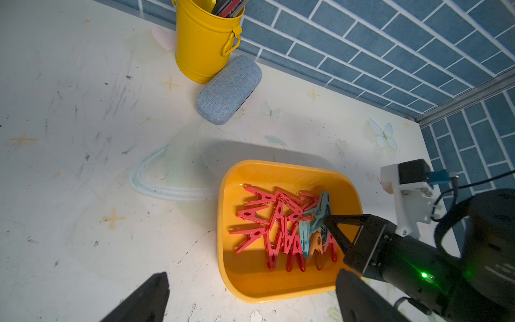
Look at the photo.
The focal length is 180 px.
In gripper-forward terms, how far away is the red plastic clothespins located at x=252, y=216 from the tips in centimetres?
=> For the fingertips to be even with the red plastic clothespins located at x=252, y=216, the arm must advance 16.4 centimeters.
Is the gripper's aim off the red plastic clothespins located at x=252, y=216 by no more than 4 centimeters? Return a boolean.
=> False
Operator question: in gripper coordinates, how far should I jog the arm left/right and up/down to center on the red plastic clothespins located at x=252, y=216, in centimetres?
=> To line the gripper up with the red plastic clothespins located at x=252, y=216 in its own frame, it should move 0.1 centimeters right and 10.3 centimeters down.
